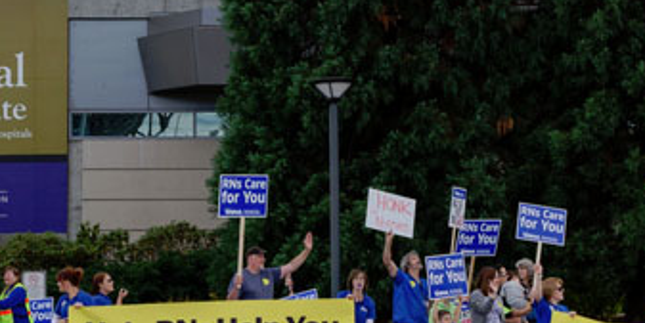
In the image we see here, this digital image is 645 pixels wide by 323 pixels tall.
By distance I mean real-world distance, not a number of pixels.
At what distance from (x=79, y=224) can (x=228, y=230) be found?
981 cm

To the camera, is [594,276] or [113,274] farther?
[113,274]

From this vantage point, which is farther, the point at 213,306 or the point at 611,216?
the point at 611,216

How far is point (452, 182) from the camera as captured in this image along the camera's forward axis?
2147 centimetres

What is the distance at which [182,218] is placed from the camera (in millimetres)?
31966

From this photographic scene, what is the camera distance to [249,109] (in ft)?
73.7

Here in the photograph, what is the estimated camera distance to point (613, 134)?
69.2 ft

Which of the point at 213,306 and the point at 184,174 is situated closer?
the point at 213,306

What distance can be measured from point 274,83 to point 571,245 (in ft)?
19.9

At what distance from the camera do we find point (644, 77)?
21.0m

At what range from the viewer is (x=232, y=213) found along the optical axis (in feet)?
49.5

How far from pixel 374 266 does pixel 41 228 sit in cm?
1331

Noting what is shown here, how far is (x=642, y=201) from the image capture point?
20914mm

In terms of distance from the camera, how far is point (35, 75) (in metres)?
32.1

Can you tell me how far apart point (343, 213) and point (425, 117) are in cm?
222

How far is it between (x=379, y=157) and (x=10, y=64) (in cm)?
1425

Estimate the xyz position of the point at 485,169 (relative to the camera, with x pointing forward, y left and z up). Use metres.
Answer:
(21.55, -2.88, -0.14)

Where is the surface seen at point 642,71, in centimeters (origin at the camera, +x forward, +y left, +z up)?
(2102, -552, 155)

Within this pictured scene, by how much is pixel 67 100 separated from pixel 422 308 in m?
20.4

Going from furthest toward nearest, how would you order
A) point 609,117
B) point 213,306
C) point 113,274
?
point 113,274, point 609,117, point 213,306

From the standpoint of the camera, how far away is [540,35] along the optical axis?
71.8 feet

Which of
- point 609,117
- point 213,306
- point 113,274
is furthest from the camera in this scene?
point 113,274

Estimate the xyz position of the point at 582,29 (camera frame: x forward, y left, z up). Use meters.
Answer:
(21.51, -4.59, 2.33)
